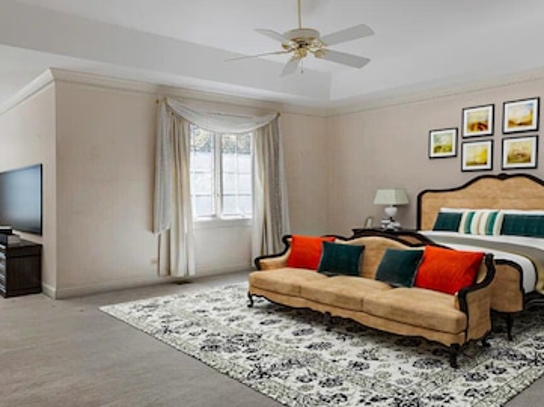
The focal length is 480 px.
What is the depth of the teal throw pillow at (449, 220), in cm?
631.1
